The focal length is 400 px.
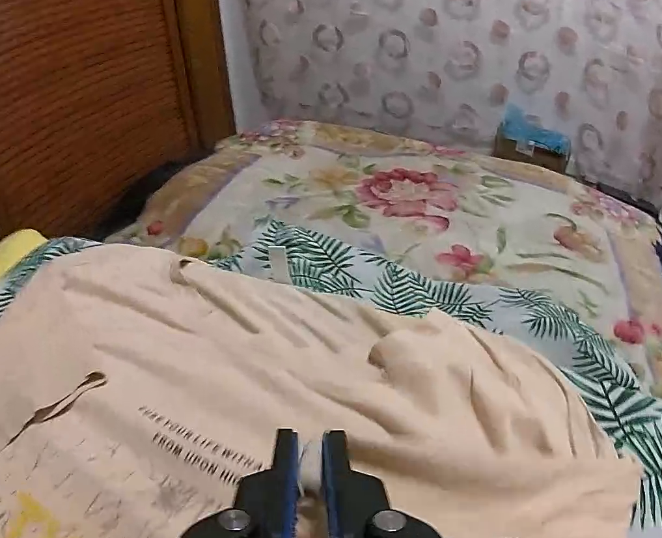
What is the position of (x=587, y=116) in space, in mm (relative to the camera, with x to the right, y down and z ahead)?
(1128, -735, 1482)

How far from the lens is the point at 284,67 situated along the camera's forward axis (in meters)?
1.972

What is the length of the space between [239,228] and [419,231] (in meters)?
0.399

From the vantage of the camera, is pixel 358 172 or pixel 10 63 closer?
pixel 10 63

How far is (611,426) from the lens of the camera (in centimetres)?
19.7

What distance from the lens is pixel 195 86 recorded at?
1.171 m

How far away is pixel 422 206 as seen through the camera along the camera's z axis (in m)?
0.997

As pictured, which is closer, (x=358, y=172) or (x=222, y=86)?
(x=358, y=172)

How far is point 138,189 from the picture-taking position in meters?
1.026

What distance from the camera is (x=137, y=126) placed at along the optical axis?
3.305 feet

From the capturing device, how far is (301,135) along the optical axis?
129.6 cm

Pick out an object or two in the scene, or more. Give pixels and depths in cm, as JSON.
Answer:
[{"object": "bed", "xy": [443, 210], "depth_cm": 98.7}]

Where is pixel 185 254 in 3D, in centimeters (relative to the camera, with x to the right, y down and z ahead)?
(-30.5, -3.8, 83.3)

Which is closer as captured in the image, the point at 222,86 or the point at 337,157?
the point at 337,157

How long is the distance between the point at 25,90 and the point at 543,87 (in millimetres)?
1847

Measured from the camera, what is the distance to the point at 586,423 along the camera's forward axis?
0.588 ft

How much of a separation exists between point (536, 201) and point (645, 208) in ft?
2.956

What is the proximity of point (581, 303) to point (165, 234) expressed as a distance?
2.969 ft
